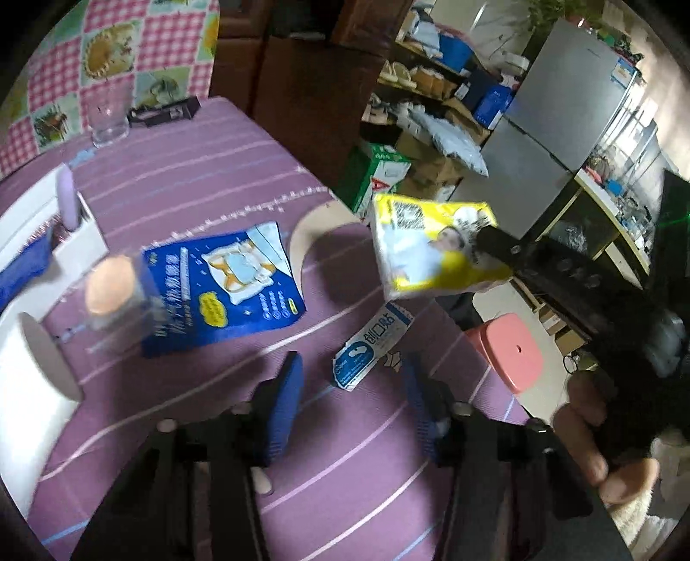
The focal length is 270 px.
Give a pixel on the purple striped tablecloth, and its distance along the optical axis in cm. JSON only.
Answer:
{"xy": [194, 164], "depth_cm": 25.3}

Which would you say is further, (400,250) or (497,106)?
(497,106)

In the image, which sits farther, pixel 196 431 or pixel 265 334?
pixel 265 334

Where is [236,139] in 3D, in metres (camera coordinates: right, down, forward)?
(-0.163, -0.215, 0.310)

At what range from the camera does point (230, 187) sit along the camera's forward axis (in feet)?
0.809

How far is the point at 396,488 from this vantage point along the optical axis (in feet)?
0.439

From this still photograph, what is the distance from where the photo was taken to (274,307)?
0.182 meters

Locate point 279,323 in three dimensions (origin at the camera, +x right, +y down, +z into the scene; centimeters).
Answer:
(-5.0, 2.4, 17.9)

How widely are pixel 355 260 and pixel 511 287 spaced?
4.622ft

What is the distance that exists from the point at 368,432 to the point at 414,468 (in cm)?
4.3

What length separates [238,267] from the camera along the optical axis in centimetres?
18.9

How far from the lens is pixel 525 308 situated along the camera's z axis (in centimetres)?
124.7

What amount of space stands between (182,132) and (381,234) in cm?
36.9

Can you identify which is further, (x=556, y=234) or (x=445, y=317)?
(x=556, y=234)

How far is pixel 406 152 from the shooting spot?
1005 millimetres

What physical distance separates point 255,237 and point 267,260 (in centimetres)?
2.8

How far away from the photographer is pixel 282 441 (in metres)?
0.078

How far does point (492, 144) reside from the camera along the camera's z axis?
1083 mm
